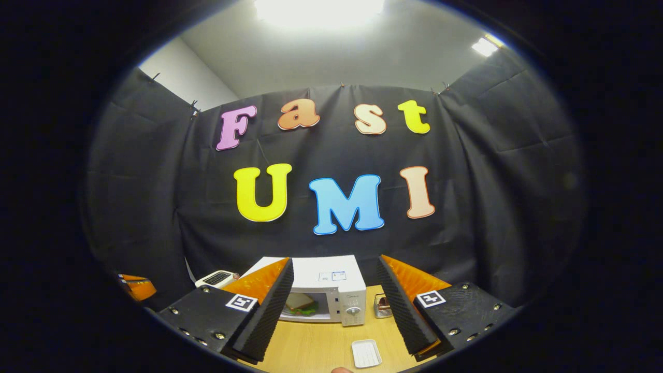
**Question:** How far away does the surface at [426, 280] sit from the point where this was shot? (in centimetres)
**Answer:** Roughly 8.8 cm.

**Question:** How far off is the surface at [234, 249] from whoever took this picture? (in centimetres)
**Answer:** Roughly 69.1 cm.

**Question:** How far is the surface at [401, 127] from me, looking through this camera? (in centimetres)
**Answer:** Roughly 83.6 cm.

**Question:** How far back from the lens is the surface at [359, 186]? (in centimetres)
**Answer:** Roughly 78.0 cm.

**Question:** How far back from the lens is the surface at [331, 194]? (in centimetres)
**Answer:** Roughly 76.9 cm.

